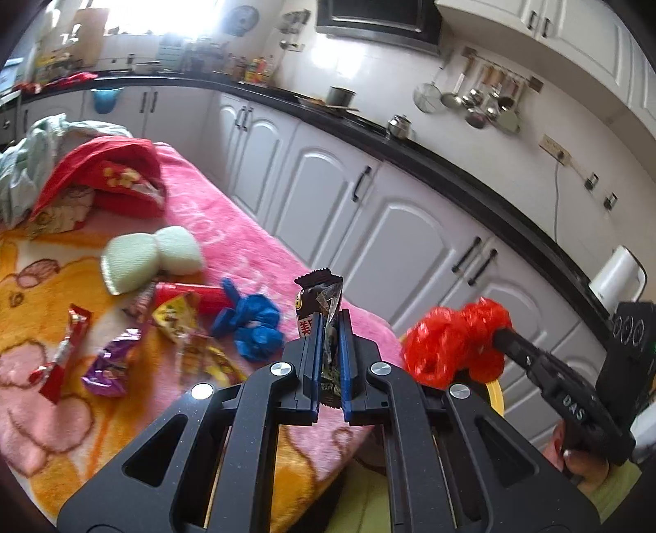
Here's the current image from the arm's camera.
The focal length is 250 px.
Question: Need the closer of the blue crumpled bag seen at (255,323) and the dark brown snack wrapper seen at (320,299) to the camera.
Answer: dark brown snack wrapper

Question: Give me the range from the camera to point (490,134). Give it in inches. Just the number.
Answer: 35.1

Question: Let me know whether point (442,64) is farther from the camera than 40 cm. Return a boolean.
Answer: true

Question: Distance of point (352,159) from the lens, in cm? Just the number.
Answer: 78.5

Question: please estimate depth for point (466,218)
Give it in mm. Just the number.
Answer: 610

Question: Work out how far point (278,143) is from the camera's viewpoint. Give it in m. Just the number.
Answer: 0.977

